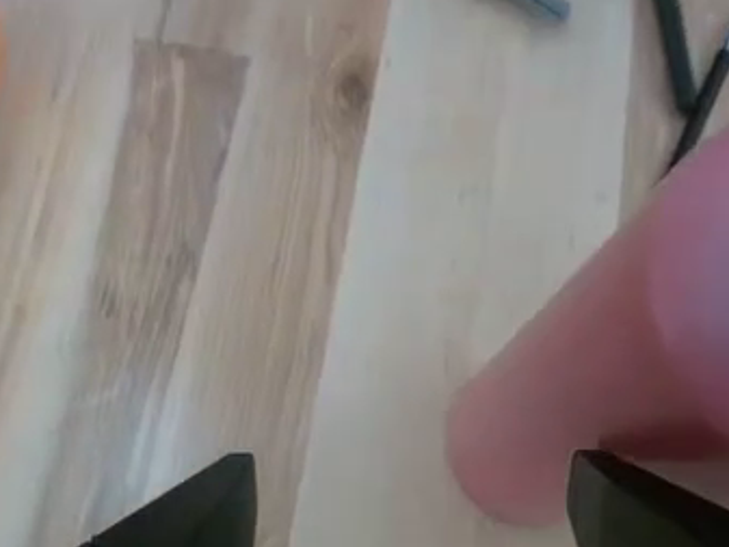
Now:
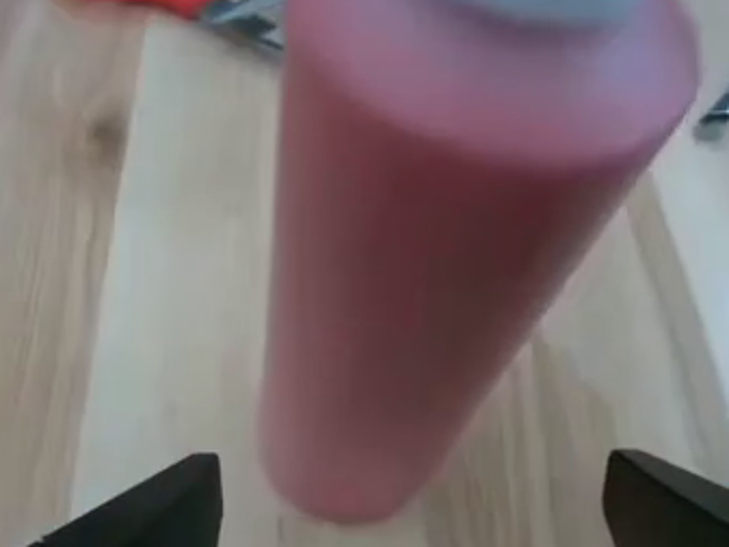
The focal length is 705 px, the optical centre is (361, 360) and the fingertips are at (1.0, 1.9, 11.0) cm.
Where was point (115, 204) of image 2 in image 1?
[357, 170]
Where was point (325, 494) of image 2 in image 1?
[497, 496]
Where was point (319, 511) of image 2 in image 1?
[489, 509]
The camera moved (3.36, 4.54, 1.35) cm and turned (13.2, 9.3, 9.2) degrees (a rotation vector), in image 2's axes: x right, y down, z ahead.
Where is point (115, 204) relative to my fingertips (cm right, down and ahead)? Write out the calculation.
In image 1: (357, 170)
Lens distortion: small
Corrected for the turn = (357, 170) rotated by (-13.2, -9.3, -9.2) degrees = (226, 347)
Shift in y = 347 - 204 = 143 px
Pixels from centre = 347 - 360 = -13 px
Depth = (focal length × move down - pixels from centre × move ahead) / shift = (705 × 4.54 - (-13) × 1.35) / 143 = (3200.7 - (-17.55)) / 143 = 3218.25 / 143 = 22.5 cm
Right of the camera = (x - centre x) × depth / focal length = (115 - 361) × 22.5 / 705 = -7.9 cm
Down from the camera = (y - centre y) × depth / focal length = (204 - 360) × 22.5 / 705 = -5.0 cm
Offset = (right, down, depth) - fingertips = (-7.9, -5.0, 22.5) - (1.0, 1.9, 11.0) = (-8.9, -6.9, 11.5) cm
Between the fingers? no
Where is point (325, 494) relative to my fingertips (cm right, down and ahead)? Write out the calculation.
In image 1: (497, 496)
Lens distortion: small
Corrected for the turn = (497, 496) rotated by (-13.2, -9.3, -9.2) degrees = (421, 654)
Shift in y = 654 - 494 = 160 px
Pixels from centre = 654 - 360 = 294 px
Depth = (focal length × move down - pixels from centre × move ahead) / shift = (705 × 4.54 - 294 × 1.35) / 160 = (3200.7 - 396.9) / 160 = 2803.8 / 160 = 17.5 cm
Right of the camera = (x - centre x) × depth / focal length = (325 - 361) × 17.5 / 705 = -0.9 cm
Down from the camera = (y - centre y) × depth / focal length = (494 - 360) × 17.5 / 705 = 3.3 cm
Offset = (right, down, depth) - fingertips = (-0.9, 3.3, 17.5) - (1.0, 1.9, 11.0) = (-1.9, 1.4, 6.5) cm
Between the fingers? no
